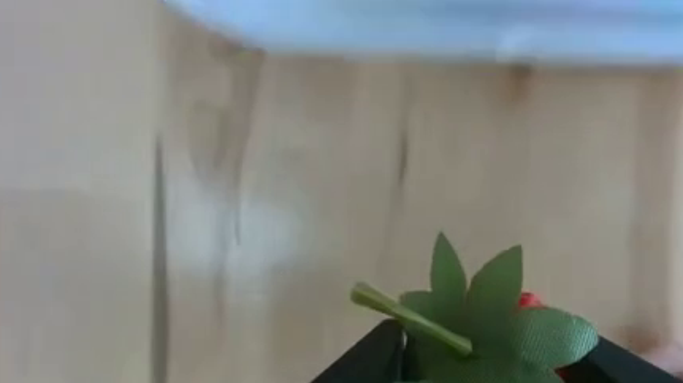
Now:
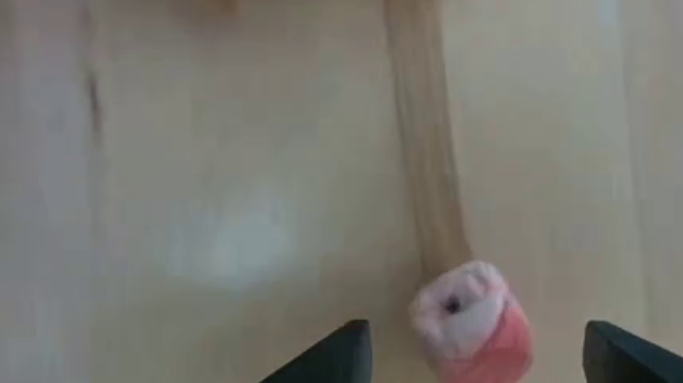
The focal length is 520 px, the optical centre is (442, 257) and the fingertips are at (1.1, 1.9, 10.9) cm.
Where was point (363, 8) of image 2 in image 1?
[626, 106]
